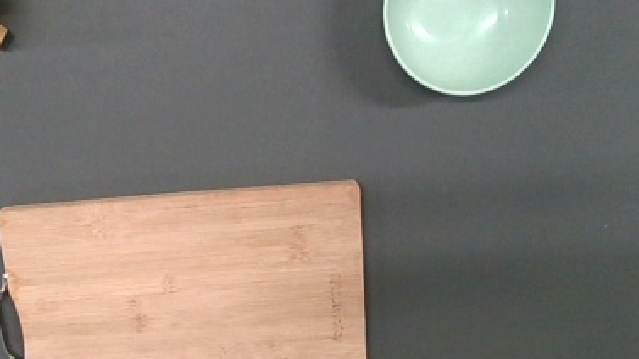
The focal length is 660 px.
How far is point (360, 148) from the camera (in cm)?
58.9
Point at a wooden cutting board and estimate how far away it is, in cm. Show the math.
Position in the image: (202, 309)
Edges: (21, 323), (363, 298)
Size in the image = sqrt((363 - 21)**2 + (323 - 298)**2) = 343 px
Actual size ~ 32.2 cm
Depth = focal length * actual size / size in the image = 660 * 32.2 / 343 = 62.0 cm
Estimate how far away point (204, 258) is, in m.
0.60
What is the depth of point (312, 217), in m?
0.59
